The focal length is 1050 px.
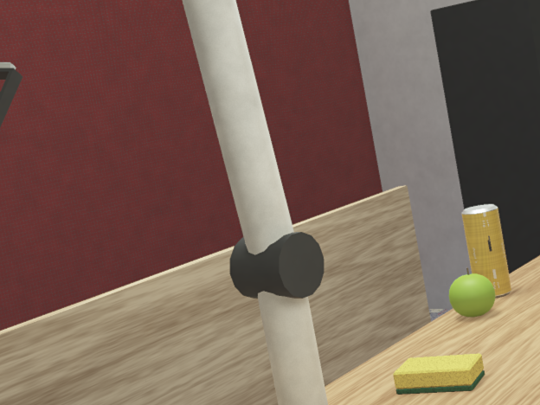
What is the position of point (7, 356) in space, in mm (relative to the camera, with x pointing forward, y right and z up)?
(1310, -327, -191)

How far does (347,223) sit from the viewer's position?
196.5 cm

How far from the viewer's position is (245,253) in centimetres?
100.2

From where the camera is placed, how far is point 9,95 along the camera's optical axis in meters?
0.775

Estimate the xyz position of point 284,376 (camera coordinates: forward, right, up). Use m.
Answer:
(1.000, 0.014, -0.165)

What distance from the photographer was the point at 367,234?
79.42 inches

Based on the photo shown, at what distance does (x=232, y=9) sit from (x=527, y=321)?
2.136 feet

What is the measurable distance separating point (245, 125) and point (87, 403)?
0.601 metres

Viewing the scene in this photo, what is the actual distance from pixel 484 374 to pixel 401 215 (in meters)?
0.972

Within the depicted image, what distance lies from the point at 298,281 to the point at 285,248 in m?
0.035

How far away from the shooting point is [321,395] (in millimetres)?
1009

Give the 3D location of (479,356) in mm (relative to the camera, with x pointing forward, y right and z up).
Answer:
(1170, 234, -171)

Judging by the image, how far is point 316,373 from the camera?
1006mm

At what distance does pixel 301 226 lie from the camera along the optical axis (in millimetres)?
1845

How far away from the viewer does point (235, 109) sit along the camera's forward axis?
3.160 ft

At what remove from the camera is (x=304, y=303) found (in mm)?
1000
